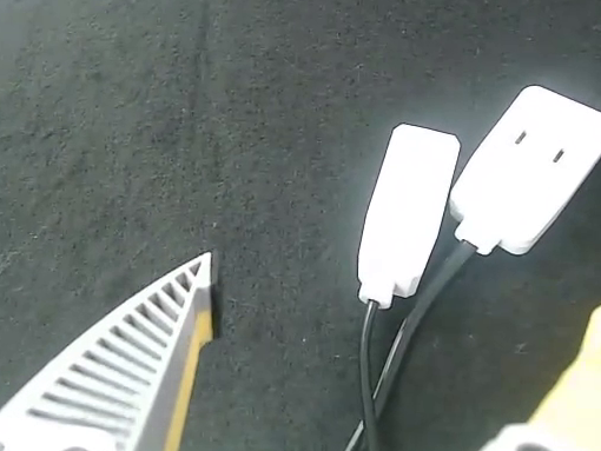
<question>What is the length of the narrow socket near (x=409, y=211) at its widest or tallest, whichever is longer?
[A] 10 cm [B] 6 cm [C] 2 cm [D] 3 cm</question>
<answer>B</answer>
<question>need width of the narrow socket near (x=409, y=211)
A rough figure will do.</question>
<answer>2 cm</answer>
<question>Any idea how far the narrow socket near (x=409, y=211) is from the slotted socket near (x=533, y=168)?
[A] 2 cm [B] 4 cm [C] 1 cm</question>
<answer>B</answer>
